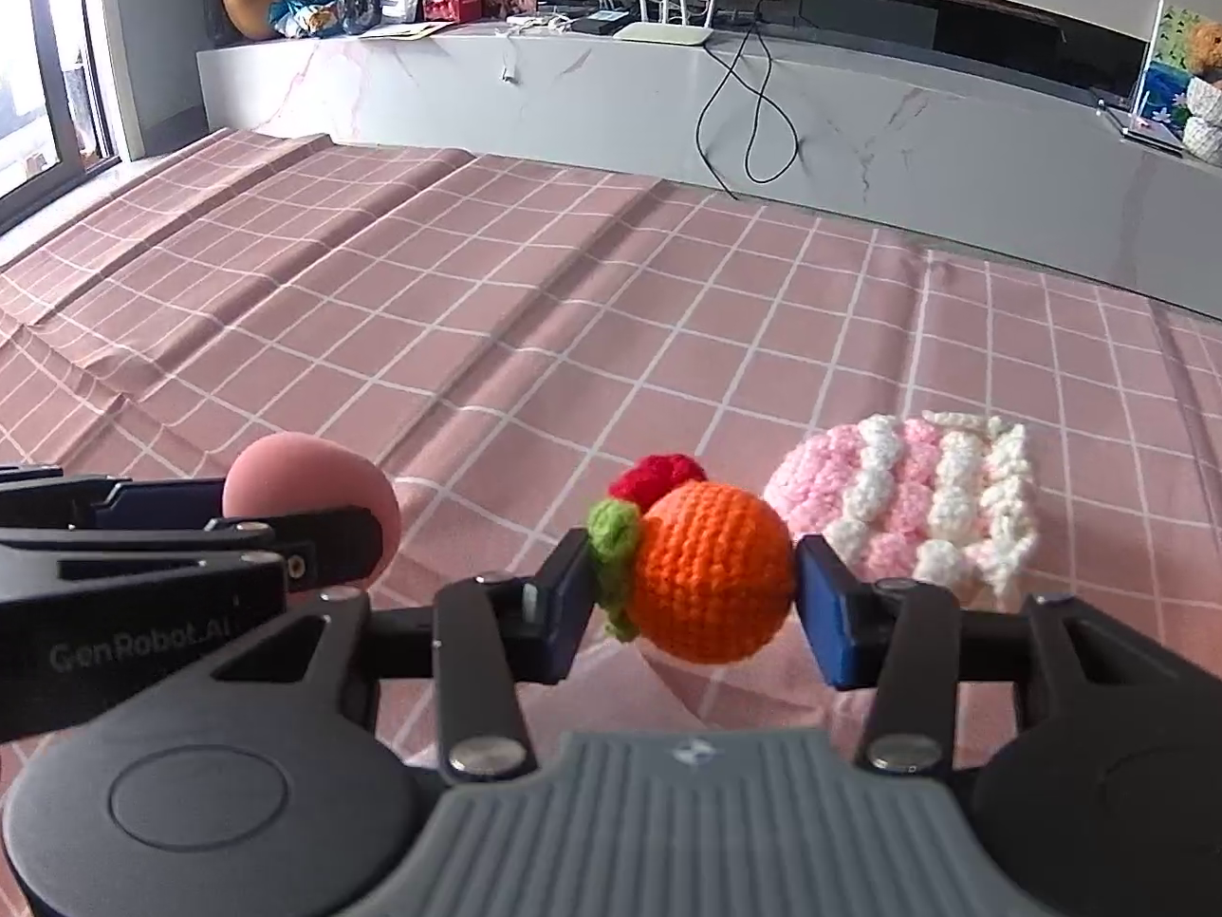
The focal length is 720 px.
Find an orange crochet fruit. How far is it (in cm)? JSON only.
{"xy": [712, 588], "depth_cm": 12.3}
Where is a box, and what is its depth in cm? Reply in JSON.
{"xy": [449, 1], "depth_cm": 157.9}
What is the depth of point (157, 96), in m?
1.731
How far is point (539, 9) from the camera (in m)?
1.601
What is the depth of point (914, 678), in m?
0.071
